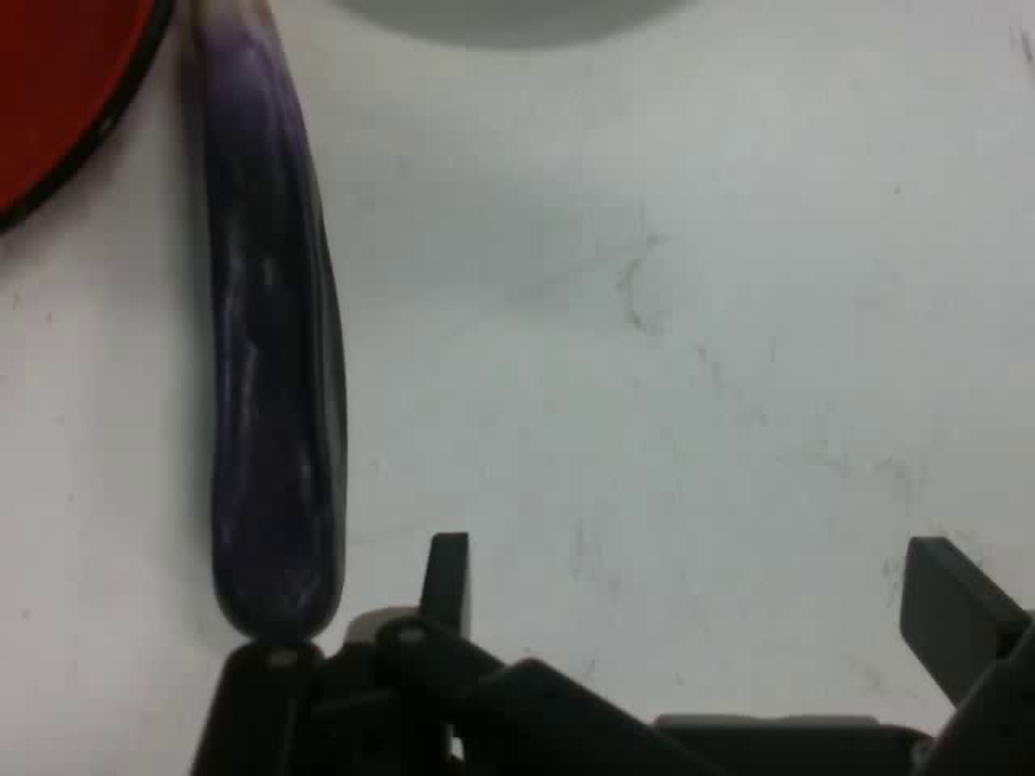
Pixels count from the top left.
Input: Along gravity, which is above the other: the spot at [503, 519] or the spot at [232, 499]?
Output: The spot at [232, 499]
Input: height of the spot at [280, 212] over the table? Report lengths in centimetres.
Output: Roughly 3.4 centimeters
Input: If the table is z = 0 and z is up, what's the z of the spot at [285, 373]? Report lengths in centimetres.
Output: Roughly 3.6 centimeters
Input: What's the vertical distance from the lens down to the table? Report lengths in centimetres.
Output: Roughly 31.4 centimeters
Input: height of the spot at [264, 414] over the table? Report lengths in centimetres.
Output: Roughly 3.7 centimeters
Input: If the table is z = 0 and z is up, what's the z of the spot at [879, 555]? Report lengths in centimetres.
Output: Roughly 0.0 centimeters
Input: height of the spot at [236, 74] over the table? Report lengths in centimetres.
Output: Roughly 3.4 centimeters
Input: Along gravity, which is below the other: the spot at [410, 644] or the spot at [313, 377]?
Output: The spot at [313, 377]
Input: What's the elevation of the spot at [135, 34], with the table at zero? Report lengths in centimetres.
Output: Roughly 3.7 centimeters
